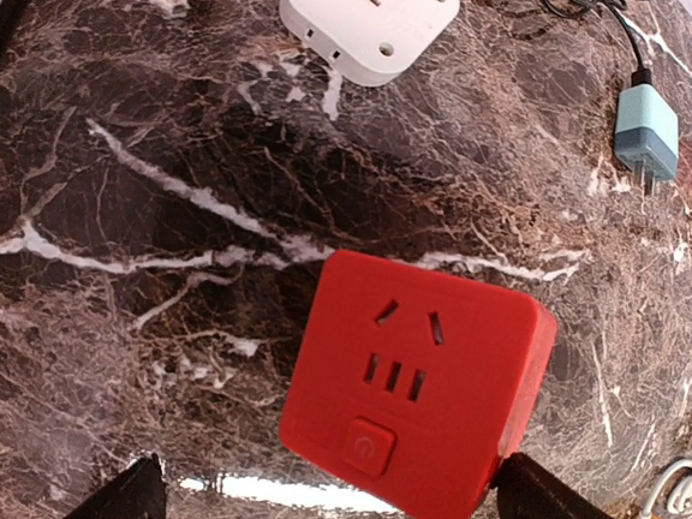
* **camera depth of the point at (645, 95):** 178 millimeters
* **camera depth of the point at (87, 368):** 125 millimeters
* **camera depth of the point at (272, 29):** 140 millimeters
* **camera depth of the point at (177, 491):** 136 millimeters
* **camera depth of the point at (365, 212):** 154 millimeters
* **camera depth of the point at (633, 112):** 184 millimeters
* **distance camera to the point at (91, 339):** 126 millimeters
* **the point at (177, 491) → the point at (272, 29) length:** 185 millimeters
